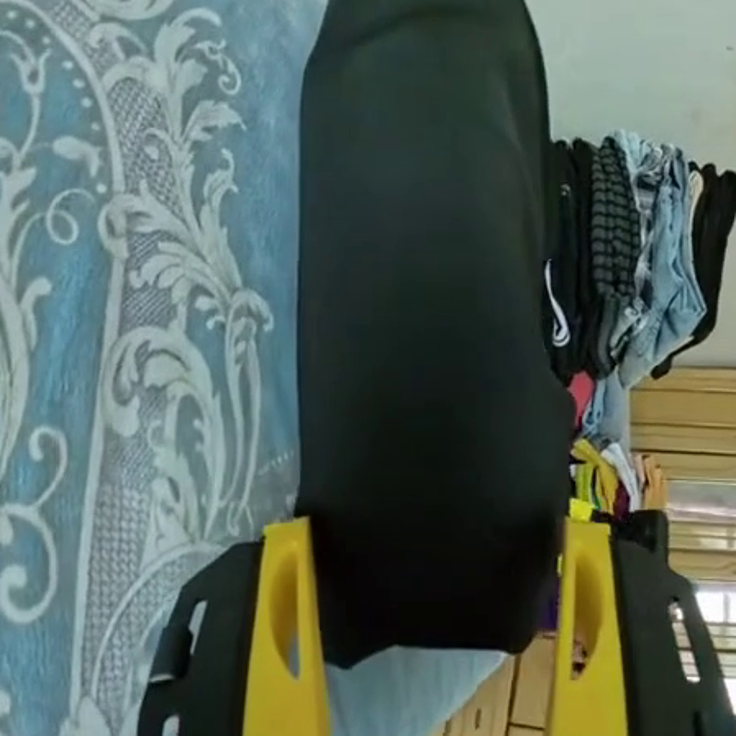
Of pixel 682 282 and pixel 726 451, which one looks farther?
pixel 726 451

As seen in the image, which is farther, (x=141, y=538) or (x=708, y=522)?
(x=708, y=522)

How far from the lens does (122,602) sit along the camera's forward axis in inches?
6.04

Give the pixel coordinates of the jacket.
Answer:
(425,277)

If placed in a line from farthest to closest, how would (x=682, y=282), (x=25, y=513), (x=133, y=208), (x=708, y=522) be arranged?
(x=708, y=522), (x=682, y=282), (x=133, y=208), (x=25, y=513)

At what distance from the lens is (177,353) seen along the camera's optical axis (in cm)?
20.7

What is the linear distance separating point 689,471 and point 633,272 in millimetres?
1487

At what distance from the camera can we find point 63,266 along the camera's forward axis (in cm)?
16.1

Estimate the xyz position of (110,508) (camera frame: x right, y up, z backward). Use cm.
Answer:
(-10.3, -4.7, -16.2)

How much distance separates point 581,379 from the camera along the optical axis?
4.425 ft

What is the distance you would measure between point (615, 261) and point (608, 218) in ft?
0.359

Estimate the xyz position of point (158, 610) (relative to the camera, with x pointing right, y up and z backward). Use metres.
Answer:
(-0.092, -0.094, -0.165)

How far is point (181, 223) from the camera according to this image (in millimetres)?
218

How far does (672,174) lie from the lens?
0.928 meters

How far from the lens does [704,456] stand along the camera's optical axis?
1.806m

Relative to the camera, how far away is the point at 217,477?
214mm

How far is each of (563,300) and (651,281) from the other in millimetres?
192

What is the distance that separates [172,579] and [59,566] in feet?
0.176
